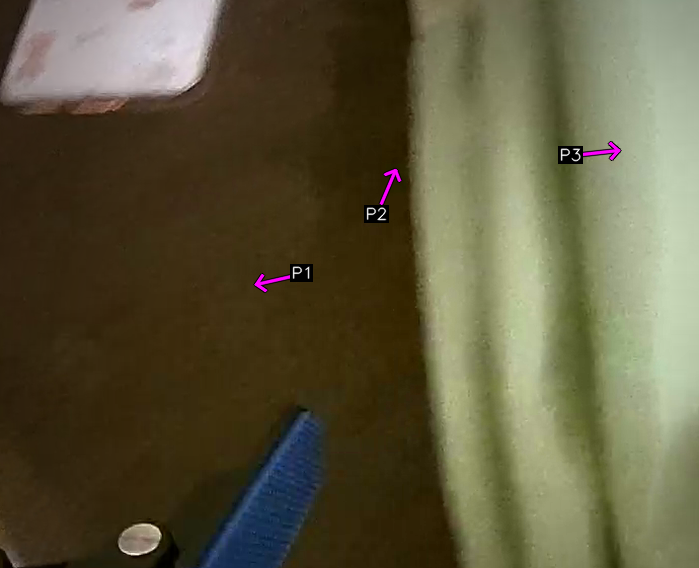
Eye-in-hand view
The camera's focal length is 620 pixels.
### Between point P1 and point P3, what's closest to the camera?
point P3

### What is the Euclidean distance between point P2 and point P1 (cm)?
4.5cm

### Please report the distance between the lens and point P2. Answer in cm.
15.6cm

